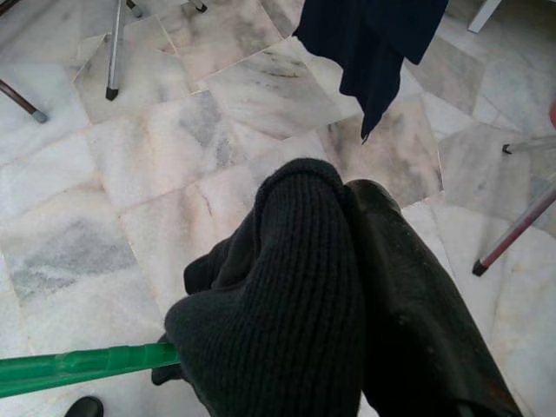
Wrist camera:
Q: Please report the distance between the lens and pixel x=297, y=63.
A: 108.7 cm.
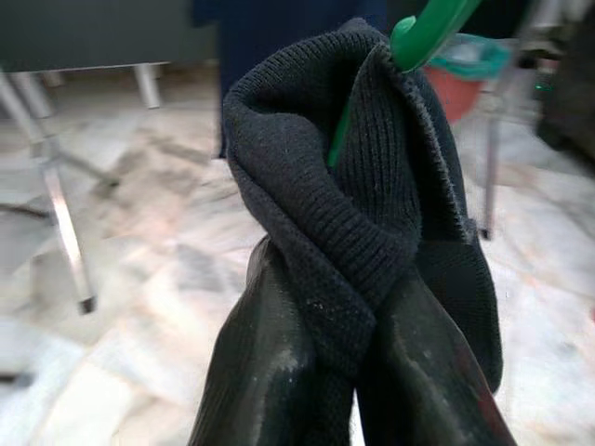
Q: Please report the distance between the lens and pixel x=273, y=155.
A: 7.2 cm.
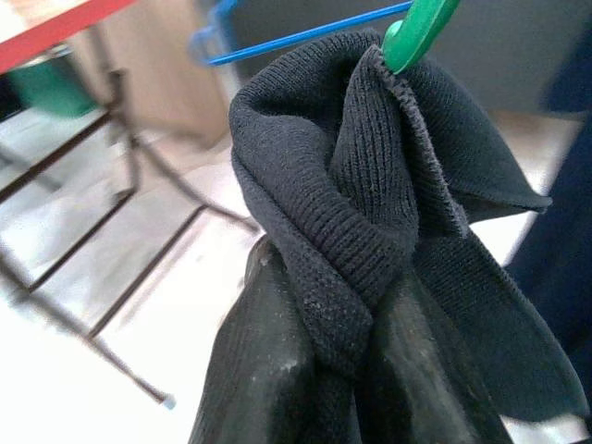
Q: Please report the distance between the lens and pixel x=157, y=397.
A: 77.8 cm.
